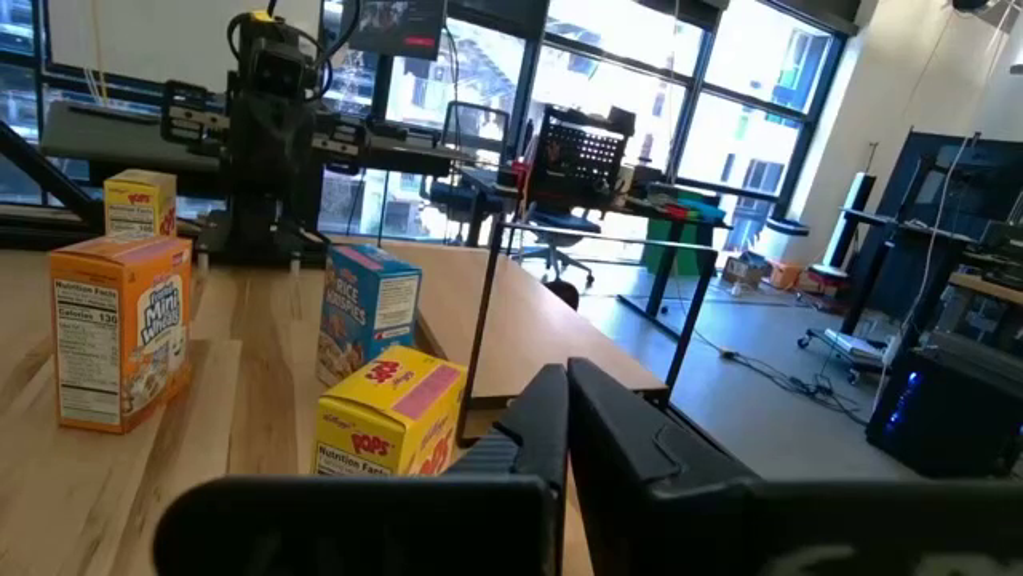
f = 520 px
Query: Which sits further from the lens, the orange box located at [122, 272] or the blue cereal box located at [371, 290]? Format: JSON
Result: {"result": "blue cereal box"}
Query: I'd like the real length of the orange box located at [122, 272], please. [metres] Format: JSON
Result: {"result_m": 0.130}
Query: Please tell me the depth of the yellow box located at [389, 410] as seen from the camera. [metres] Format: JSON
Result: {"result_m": 0.221}
